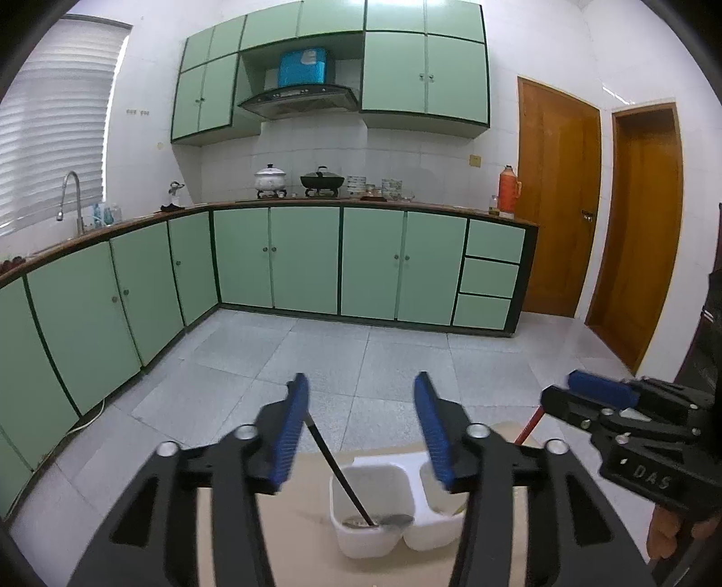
1. How far from the camera would you say the spot at pixel column 514, row 394 is, in meters?
About 1.2m
2. Check which of the spot at pixel column 442, row 373 and the spot at pixel column 580, row 397 is farther from the camera.
The spot at pixel column 442, row 373
3. What's the distance from my viewpoint to the spot at pixel column 552, row 253, in meters?
About 1.9m
4. Depth reading at the spot at pixel column 241, row 299, in meters?
About 1.9m
5. If I'm looking through this camera, how far away is the spot at pixel column 530, row 331, in meters?
About 1.8m
